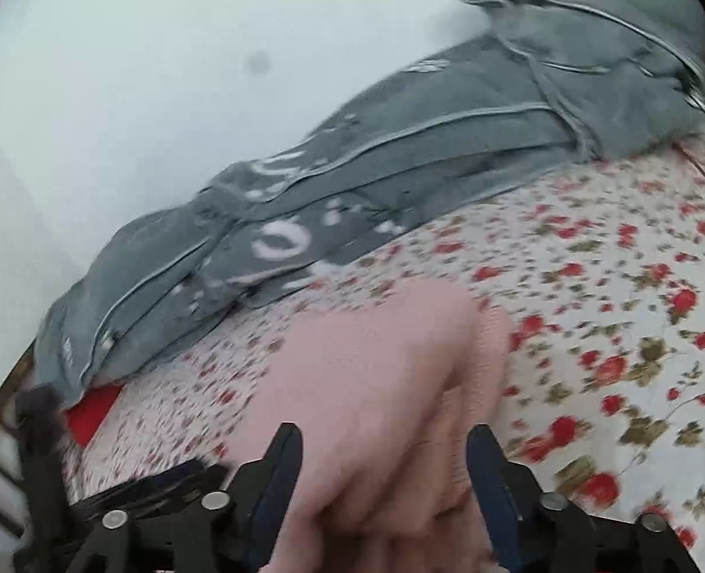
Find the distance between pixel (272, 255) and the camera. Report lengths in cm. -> The depth is 57.0 centimetres.
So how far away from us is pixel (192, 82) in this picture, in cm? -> Roughly 75.6 centimetres.
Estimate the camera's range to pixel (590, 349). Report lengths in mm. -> Roughly 182 millimetres from the viewpoint.
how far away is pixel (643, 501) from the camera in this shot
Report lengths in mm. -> About 95 millimetres from the camera.
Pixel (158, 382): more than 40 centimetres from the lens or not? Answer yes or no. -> yes
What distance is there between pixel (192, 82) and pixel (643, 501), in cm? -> I'd say 106.6 centimetres.
